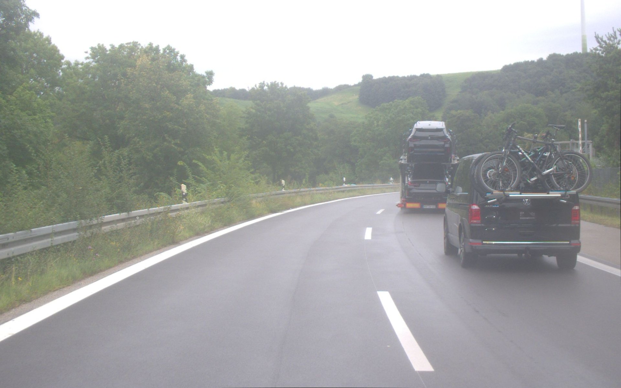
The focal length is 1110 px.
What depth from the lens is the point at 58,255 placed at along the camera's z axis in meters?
15.8

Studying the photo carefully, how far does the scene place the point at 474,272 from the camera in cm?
1674

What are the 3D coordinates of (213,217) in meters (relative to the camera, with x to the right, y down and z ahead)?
(-2.42, 0.70, 28.34)

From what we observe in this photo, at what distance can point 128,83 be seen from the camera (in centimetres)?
6429

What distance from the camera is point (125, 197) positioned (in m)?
22.0

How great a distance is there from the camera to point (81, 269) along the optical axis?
1557cm

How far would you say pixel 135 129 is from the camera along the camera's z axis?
61.6 meters

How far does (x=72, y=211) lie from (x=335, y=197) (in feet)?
143

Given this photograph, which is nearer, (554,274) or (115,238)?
(554,274)

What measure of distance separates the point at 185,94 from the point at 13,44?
1636cm

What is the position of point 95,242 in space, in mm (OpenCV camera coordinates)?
(-3259, 800, 16960)

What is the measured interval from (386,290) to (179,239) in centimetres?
1014

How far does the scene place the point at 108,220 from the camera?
19.2 metres

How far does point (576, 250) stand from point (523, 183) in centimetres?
134

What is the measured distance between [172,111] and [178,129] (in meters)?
0.95

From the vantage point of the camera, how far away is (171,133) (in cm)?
5566

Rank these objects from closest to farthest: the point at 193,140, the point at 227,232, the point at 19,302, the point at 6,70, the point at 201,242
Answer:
the point at 19,302
the point at 201,242
the point at 227,232
the point at 6,70
the point at 193,140

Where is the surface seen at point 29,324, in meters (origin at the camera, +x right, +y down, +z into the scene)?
(-2.72, 1.30, 10.79)

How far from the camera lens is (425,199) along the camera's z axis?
43.9m

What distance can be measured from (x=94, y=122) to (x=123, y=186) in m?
43.3

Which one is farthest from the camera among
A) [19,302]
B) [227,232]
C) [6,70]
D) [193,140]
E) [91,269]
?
[193,140]

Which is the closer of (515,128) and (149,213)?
(515,128)

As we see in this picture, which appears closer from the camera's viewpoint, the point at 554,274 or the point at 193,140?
the point at 554,274
